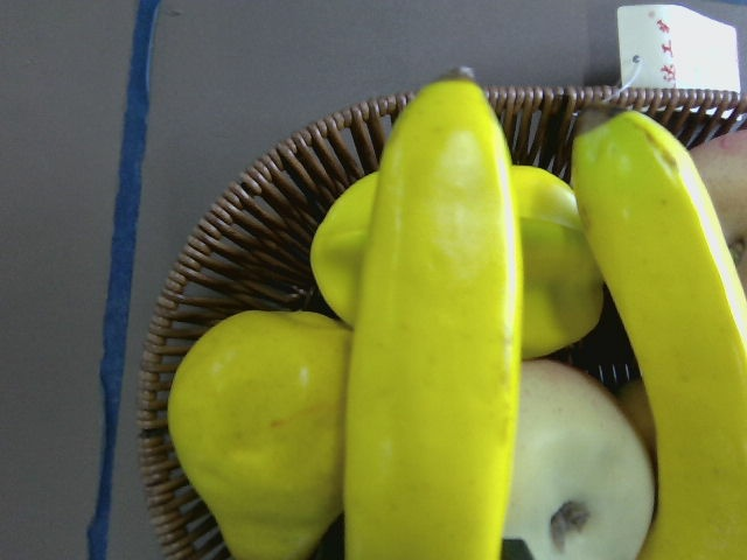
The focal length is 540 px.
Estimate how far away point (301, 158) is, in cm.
19.1
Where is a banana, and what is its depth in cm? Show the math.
Pixel: (437, 335)
Endpoints: (357, 314), (520, 322)
Apparent size = √((520 - 357)² + (322 - 314)²) = 163 px
Physical size ≈ 3.8 cm
Depth = focal length × physical size / apparent size = 540 × 3.8 / 163 = 12.6 cm
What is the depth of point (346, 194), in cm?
18.4
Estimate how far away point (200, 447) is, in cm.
14.8
